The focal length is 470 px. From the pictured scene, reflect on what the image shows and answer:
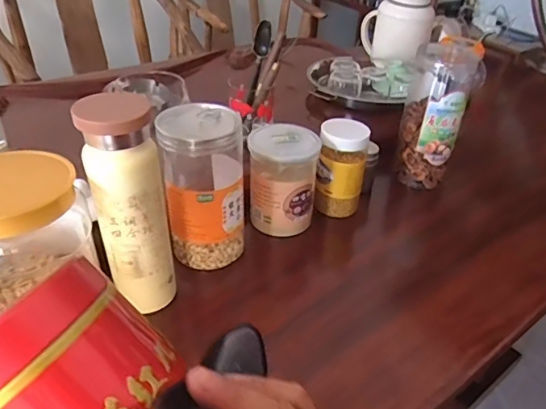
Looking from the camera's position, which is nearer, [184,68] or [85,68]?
[184,68]

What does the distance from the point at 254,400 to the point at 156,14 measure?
3.904ft

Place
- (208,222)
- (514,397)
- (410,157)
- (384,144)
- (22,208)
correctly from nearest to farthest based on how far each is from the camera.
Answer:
(22,208) → (208,222) → (410,157) → (384,144) → (514,397)

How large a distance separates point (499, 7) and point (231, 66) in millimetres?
856

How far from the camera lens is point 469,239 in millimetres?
1635

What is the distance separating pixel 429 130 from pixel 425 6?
1.112 ft

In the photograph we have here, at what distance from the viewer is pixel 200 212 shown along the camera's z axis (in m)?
0.480

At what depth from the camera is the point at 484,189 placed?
165.6 centimetres

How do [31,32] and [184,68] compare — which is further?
[31,32]

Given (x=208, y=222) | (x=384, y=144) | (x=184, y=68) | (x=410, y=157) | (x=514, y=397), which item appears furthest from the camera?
(x=514, y=397)

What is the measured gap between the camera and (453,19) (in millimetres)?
880

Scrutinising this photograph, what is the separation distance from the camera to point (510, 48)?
4.284ft

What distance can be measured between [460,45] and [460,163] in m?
0.926

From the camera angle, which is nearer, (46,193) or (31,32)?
(46,193)

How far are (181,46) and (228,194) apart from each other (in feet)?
2.784

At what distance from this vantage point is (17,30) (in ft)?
3.715

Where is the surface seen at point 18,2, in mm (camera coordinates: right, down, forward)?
(-575, -462, 1125)

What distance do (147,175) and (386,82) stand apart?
526 millimetres

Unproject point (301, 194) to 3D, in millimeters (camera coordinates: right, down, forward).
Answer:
(35, -12, 558)

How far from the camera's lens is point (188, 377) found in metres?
0.219

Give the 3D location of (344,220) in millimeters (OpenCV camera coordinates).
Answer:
(100, 22, 638)

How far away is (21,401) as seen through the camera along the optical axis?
202 mm

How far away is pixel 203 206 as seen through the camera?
0.476m
